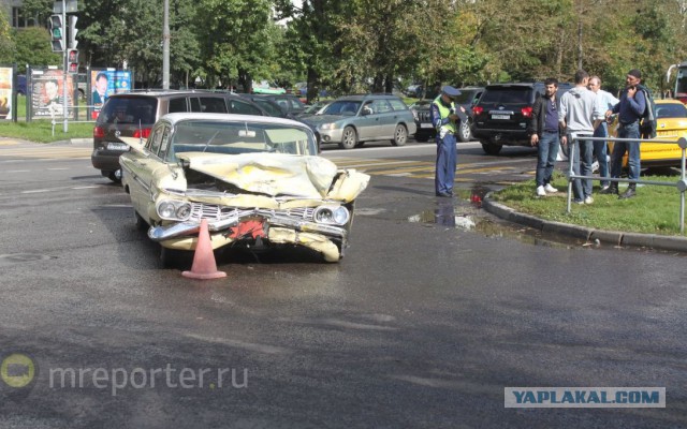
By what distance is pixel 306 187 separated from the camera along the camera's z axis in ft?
30.0

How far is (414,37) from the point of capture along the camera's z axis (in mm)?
37281

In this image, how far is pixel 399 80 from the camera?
144ft

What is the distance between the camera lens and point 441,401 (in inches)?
204

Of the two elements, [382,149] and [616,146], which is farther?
[382,149]

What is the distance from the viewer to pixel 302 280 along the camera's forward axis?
339 inches

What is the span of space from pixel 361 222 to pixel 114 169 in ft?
19.9

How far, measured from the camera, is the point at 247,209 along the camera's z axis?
8.78 meters

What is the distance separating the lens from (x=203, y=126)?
34.2 ft

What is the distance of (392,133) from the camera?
97.2 ft

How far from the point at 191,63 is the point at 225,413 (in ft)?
228

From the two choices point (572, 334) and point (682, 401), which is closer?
point (682, 401)

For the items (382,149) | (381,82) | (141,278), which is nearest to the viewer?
(141,278)

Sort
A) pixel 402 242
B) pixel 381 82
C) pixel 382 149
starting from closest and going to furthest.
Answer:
pixel 402 242 → pixel 382 149 → pixel 381 82

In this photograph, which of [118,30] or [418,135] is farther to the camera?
[118,30]

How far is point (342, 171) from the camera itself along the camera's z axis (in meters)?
9.80

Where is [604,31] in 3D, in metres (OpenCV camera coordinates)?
(13.95, -9.76, 49.44)

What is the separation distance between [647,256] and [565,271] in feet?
4.99

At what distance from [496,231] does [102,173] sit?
822cm

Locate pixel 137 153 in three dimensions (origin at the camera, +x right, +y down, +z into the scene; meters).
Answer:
(-2.48, -0.73, 11.19)

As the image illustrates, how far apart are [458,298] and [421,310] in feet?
2.03

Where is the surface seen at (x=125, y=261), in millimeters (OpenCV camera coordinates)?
(-2221, 475, 9422)

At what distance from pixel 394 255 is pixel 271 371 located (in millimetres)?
4533
